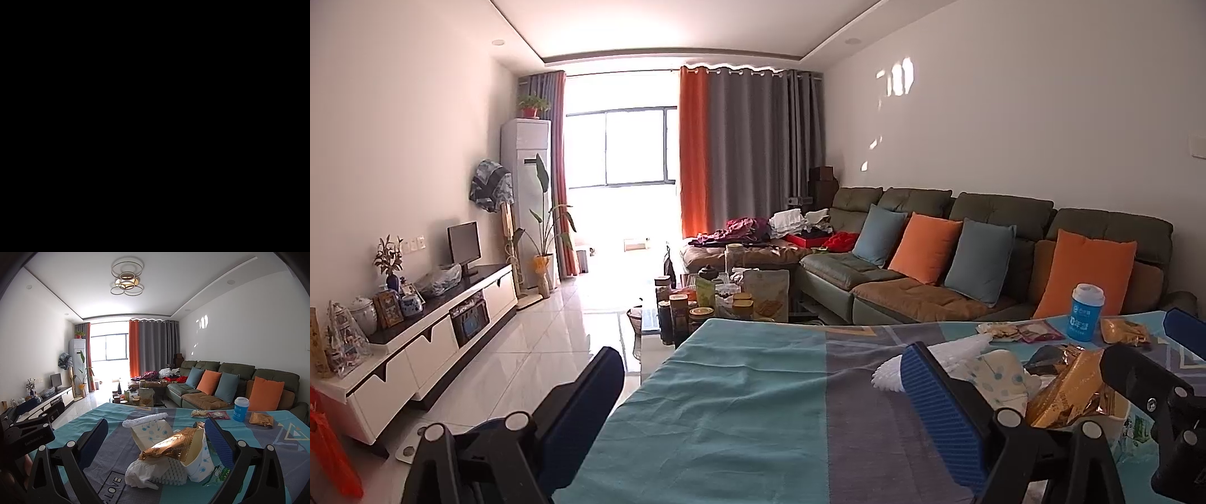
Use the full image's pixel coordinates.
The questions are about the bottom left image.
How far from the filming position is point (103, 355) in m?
3.888

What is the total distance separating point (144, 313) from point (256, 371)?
10.908 ft

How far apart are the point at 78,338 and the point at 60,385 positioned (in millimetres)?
1570

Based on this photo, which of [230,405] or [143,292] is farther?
[143,292]

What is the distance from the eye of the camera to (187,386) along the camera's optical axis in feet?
7.488

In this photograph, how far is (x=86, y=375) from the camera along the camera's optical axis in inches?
127.79

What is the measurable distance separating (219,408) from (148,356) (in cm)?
308.6

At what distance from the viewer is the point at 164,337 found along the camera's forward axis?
3829 mm

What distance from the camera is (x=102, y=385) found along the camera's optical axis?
13.575 ft

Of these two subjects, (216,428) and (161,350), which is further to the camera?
(161,350)

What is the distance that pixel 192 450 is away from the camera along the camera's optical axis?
0.143 m

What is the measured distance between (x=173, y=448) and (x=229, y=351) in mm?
2220

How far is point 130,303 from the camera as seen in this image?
2.429m

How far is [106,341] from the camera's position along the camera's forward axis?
378.3 cm

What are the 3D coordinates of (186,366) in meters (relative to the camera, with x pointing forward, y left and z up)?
(3.011, -0.791, 0.521)

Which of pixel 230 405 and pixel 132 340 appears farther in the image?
pixel 132 340

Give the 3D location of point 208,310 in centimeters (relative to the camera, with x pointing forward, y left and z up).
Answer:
(217.2, -122.4, 176.9)
